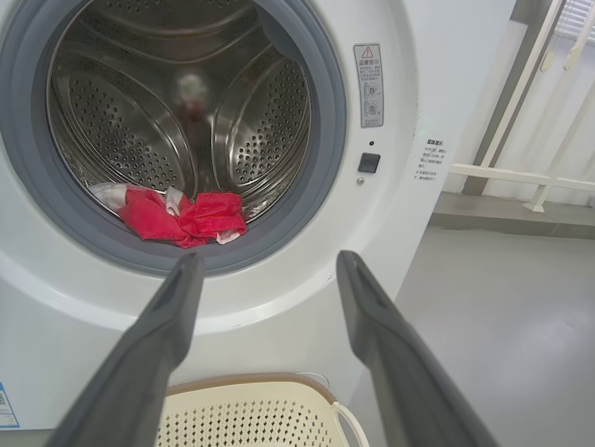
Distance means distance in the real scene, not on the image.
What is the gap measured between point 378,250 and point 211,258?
0.687 ft

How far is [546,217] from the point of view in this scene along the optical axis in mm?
1615

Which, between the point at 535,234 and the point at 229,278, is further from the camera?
the point at 535,234

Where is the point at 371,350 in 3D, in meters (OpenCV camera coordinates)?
(0.017, 0.029, 0.079)

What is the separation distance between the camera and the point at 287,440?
54.2cm

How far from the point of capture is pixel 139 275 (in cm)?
39.9

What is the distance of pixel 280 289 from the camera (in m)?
0.457

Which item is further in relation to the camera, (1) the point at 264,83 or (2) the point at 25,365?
(1) the point at 264,83

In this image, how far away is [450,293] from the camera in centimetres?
107.3

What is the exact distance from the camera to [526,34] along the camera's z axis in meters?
1.347

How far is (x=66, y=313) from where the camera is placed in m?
0.376

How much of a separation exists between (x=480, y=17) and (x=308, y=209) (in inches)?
9.87

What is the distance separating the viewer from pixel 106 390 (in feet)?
0.191

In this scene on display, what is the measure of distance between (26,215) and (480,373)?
91.8 centimetres

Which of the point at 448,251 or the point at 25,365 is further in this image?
the point at 448,251

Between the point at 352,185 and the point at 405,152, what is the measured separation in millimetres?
67

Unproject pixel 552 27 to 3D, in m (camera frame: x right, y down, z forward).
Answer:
(0.947, -0.729, 1.312)

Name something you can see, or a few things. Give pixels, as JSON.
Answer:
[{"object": "steel drum", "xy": [185, 102]}]
